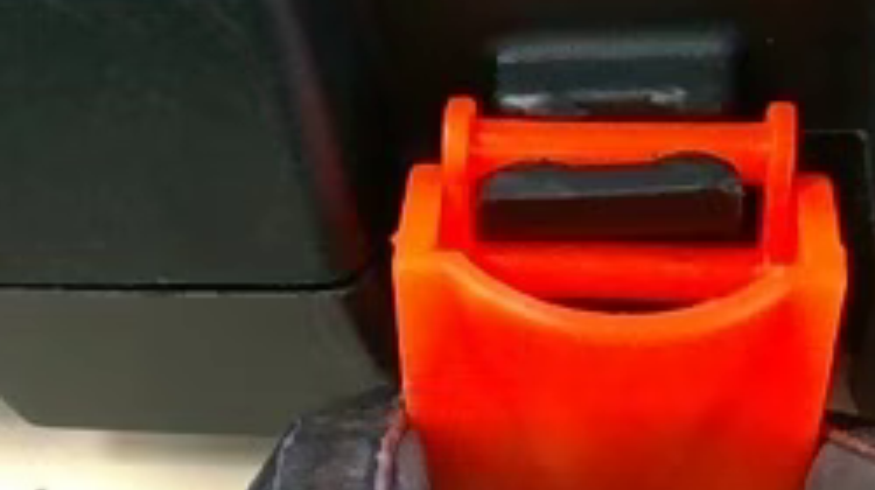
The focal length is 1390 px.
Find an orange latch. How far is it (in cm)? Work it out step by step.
Position in the image: (614, 393)
Edges: (399, 344), (833, 349)
Apparent size = √((833 − 399)² + (349 − 344)²) = 434 px
Real size ≈ 2.8 cm
Depth = focal length × real size / apparent size = 1390 × 2.8 / 434 = 9.0 cm
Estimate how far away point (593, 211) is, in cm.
8.8
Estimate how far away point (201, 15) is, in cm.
8.0
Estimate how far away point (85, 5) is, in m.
0.080
